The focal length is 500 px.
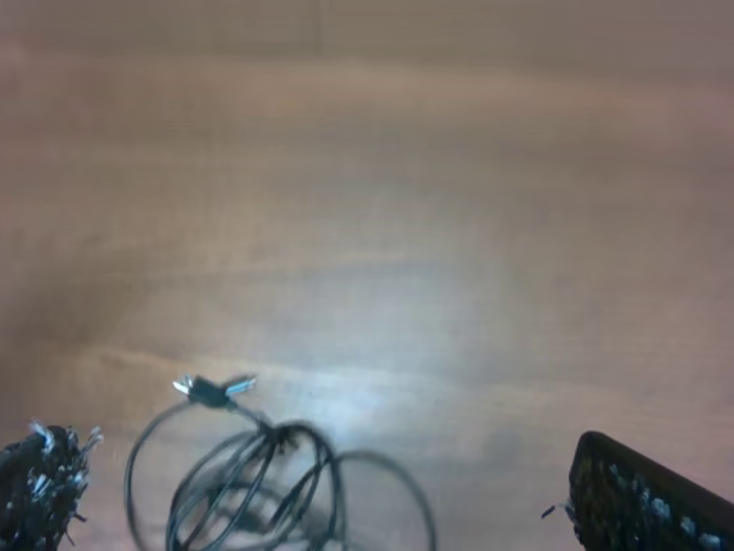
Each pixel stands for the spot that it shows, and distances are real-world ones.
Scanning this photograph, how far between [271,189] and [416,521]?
36.0cm

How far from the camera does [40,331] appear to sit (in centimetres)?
48.2

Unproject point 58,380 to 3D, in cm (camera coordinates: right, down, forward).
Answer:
(-30.5, 10.4, 46.8)

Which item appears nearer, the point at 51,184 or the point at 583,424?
the point at 583,424

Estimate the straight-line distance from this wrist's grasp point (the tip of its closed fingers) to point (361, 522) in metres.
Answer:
0.396

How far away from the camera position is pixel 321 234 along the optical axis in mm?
525

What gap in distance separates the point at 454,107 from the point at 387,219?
16.2 centimetres

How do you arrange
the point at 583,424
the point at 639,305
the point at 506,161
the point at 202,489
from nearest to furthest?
the point at 202,489, the point at 583,424, the point at 639,305, the point at 506,161

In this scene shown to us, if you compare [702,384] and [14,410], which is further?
[702,384]

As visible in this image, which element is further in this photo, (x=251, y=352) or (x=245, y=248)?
(x=245, y=248)

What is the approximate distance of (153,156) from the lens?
546 millimetres

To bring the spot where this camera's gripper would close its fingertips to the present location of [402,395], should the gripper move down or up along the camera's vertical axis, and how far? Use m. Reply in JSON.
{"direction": "down", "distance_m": 0.080}

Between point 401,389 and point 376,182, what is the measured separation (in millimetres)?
222

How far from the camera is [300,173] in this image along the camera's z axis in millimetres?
547

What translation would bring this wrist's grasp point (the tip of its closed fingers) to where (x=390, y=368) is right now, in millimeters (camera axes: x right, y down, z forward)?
(29, 55, 391)

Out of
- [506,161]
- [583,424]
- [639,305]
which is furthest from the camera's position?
[506,161]

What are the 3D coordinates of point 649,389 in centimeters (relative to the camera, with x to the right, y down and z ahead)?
(26.8, 10.9, 49.0)

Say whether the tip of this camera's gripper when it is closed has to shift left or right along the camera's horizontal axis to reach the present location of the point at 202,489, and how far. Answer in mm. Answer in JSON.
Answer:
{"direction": "left", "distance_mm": 144}

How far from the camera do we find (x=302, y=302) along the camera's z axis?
0.502 meters

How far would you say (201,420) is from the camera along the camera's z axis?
46.4 centimetres

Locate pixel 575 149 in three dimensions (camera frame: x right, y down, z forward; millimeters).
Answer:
(231, -141, 567)

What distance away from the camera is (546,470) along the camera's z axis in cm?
46.4

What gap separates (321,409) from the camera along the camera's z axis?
0.471 meters

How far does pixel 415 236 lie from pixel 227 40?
339 mm

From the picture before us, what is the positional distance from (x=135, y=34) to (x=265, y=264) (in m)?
0.351

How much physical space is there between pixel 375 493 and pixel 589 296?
0.287m

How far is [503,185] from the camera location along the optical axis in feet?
1.804
